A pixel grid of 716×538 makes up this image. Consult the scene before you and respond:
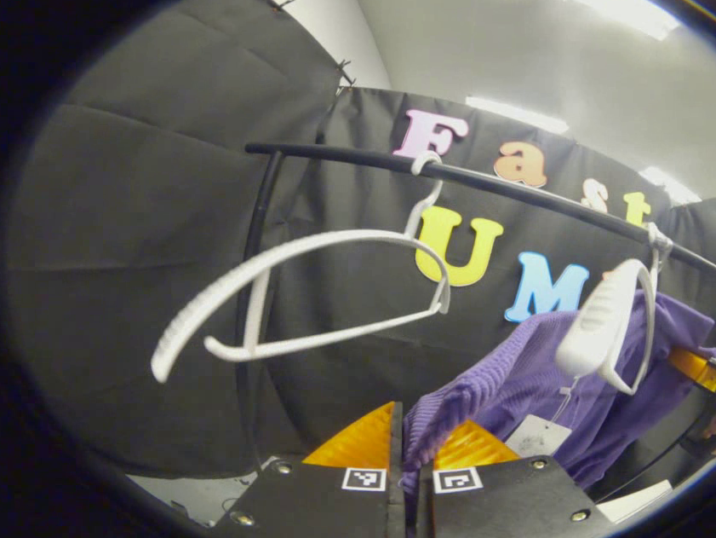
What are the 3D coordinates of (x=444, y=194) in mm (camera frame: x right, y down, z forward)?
(356, -355, 1056)

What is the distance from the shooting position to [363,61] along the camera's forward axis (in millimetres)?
1470

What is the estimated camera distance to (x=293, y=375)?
100.8 centimetres

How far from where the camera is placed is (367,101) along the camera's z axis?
1099 millimetres

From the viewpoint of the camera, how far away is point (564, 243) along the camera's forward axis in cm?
95.2

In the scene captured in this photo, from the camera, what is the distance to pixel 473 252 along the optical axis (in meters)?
1.03

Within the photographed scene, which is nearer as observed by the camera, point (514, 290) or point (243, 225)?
point (243, 225)

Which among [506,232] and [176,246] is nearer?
[176,246]

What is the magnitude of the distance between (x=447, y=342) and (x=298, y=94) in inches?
51.43

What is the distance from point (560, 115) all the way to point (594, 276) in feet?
7.74

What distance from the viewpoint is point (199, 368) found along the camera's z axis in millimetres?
727

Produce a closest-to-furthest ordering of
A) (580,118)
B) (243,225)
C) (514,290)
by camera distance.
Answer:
1. (243,225)
2. (514,290)
3. (580,118)

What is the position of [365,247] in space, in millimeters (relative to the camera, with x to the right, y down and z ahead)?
(28, -93, 1043)

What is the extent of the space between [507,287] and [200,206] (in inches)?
45.72

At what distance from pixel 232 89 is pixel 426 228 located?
965mm

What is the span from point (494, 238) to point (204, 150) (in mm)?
1129

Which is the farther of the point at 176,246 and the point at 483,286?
the point at 483,286

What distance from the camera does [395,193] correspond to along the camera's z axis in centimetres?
107.9

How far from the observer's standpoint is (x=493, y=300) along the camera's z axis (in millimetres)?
995

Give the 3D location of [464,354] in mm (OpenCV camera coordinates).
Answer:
(415, 395, 982)

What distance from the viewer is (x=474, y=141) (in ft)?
3.39

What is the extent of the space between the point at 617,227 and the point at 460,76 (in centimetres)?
282.7

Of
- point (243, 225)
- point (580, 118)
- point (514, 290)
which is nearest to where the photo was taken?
point (243, 225)
